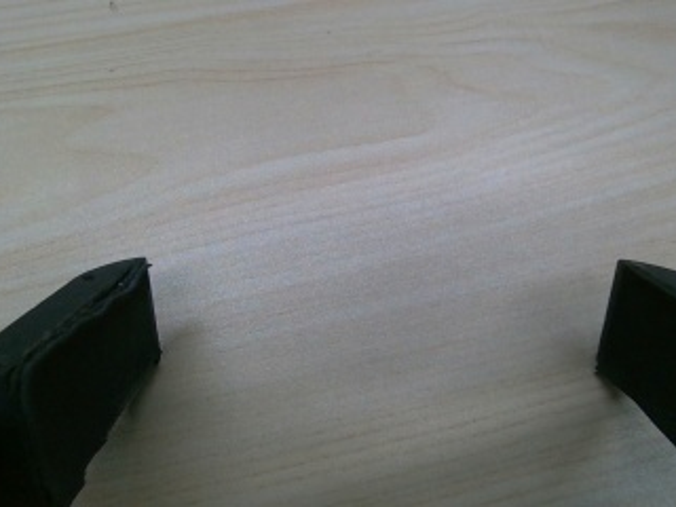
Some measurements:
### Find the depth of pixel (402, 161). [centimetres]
12.1 cm.

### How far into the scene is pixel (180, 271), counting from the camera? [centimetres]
Roughly 10.7 cm.

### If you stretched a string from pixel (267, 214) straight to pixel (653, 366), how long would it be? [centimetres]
I'd say 8.5 cm.

